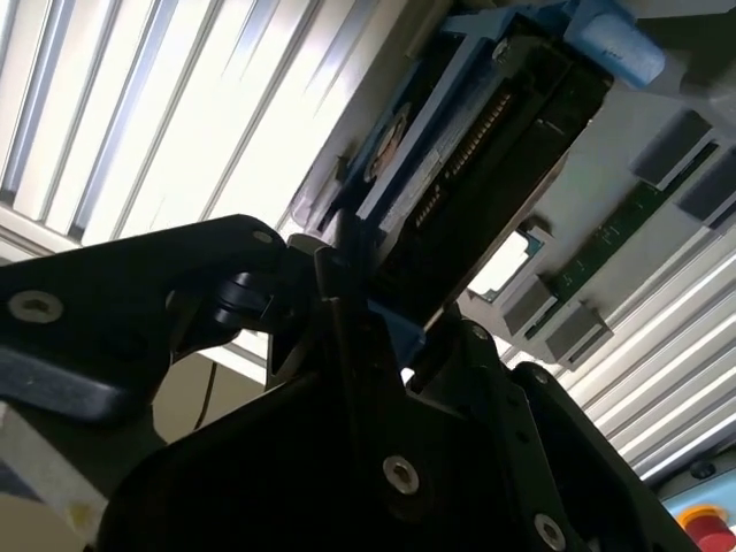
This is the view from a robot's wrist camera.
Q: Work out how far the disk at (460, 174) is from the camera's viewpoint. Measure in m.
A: Maybe 0.113 metres.
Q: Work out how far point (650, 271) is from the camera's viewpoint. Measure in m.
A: Maybe 0.273 metres.
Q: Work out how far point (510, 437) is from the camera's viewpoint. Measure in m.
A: Maybe 0.083 metres.
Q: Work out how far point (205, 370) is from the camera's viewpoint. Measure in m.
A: Maybe 0.315 metres.
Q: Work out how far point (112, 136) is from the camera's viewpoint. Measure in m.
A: Maybe 0.243 metres.
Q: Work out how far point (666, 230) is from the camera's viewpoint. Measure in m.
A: Maybe 0.260 metres.
